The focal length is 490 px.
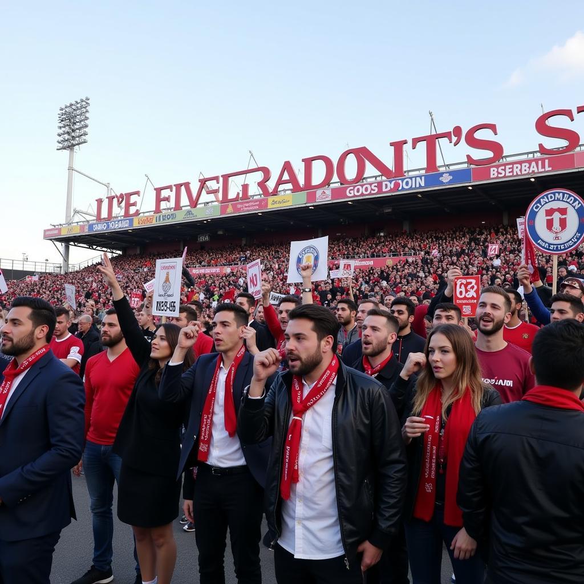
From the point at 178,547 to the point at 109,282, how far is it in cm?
238

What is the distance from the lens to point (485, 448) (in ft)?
6.90

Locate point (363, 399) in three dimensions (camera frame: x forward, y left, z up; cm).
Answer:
(245, -35, -53)

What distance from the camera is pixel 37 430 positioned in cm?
281

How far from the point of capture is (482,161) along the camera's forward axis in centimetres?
2358

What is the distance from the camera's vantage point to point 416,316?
633cm

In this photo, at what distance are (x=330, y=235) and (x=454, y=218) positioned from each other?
27.4 ft

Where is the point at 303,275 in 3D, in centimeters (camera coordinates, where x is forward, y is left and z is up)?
(557, -13, 19)

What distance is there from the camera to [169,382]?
126 inches

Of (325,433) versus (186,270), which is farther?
(186,270)

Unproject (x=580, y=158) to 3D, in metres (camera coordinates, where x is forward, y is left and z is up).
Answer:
(21.03, -12.28, 5.66)

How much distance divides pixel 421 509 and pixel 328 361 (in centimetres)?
93

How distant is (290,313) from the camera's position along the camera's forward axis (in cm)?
259

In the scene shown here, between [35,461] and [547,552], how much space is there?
2.50m

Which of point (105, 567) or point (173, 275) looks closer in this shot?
point (105, 567)

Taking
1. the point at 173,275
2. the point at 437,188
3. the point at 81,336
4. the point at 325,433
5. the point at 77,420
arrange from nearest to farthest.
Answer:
the point at 325,433 → the point at 77,420 → the point at 173,275 → the point at 81,336 → the point at 437,188

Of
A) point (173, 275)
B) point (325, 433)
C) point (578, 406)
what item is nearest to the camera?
point (578, 406)

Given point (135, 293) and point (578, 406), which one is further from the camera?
point (135, 293)

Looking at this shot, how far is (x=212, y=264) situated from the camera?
33.1 metres

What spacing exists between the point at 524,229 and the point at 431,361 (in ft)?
12.9

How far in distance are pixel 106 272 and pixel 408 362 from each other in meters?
2.32

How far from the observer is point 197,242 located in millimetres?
39719

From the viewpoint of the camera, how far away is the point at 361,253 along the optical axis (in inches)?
1080
